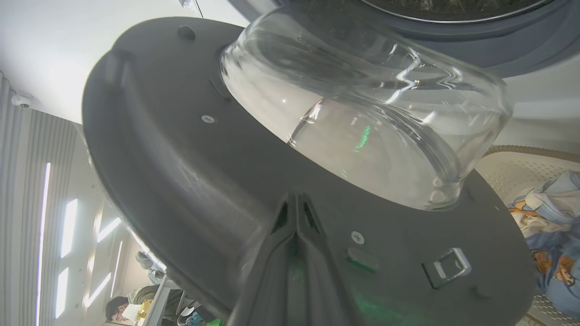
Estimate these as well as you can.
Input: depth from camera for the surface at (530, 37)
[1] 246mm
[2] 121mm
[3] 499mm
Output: 1
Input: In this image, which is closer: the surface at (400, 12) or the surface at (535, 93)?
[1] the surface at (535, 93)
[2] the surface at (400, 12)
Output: 1
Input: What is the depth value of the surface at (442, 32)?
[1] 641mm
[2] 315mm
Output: 2
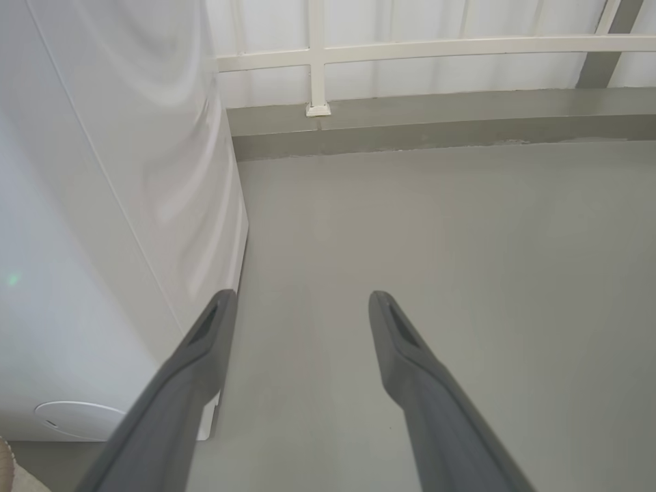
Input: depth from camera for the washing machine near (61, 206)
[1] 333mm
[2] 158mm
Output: 2
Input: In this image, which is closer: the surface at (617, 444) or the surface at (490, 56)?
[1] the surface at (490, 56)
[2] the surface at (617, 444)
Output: 2
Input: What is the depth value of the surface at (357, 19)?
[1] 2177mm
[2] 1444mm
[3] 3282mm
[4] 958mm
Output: 4
